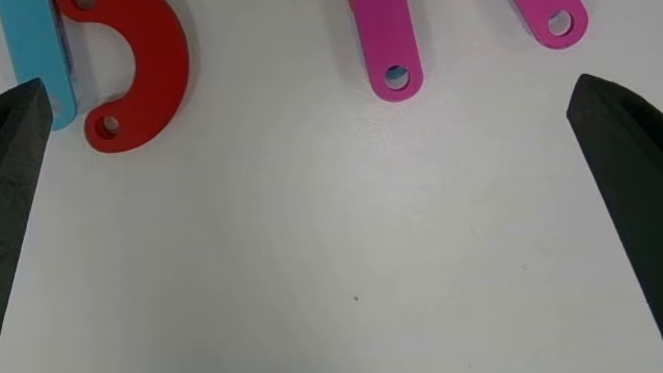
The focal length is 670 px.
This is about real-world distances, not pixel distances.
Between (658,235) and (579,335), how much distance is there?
213 mm

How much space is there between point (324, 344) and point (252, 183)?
0.08 metres

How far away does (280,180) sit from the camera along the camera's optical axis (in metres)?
0.27

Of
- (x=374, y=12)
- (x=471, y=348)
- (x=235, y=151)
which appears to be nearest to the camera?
(x=374, y=12)

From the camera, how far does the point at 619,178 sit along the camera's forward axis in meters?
0.11

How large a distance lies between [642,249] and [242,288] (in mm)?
200

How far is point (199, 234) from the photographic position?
276 mm

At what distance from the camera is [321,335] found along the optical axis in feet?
0.96

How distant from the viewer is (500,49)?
0.859 feet

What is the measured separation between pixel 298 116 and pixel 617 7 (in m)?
0.13

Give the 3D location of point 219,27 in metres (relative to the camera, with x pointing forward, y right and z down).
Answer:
(0.253, -0.044, -0.062)

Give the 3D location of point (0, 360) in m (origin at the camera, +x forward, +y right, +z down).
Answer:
(0.288, -0.146, 0.076)

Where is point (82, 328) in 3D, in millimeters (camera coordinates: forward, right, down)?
(286, -108, 61)

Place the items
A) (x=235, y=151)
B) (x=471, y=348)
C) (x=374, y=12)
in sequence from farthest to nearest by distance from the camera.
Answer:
(x=471, y=348) > (x=235, y=151) > (x=374, y=12)

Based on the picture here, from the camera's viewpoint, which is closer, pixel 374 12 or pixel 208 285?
pixel 374 12

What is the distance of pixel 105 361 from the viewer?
0.955 feet

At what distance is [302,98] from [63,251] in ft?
0.39

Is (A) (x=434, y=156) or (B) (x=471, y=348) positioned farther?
(B) (x=471, y=348)

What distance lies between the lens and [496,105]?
10.55 inches

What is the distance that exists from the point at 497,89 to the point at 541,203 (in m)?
0.05

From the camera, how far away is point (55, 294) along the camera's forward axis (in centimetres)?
28.1

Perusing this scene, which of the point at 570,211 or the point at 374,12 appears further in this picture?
the point at 570,211

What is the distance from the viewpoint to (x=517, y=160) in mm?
275
